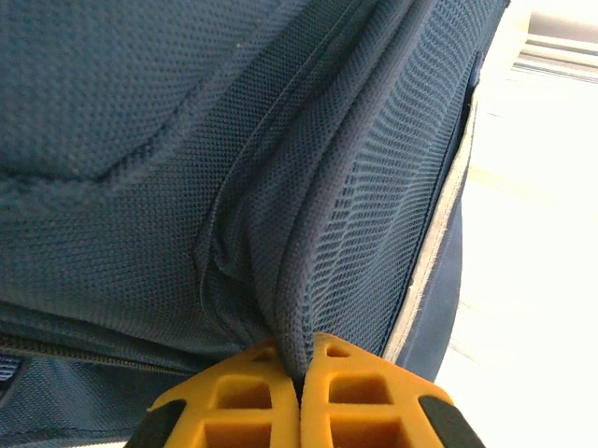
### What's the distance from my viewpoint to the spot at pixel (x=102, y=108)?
5.3 cm, roughly.

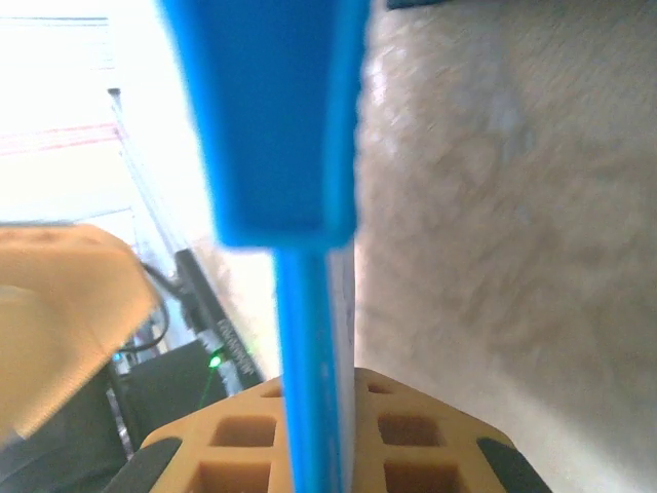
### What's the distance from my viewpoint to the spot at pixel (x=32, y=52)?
35.9 cm, roughly.

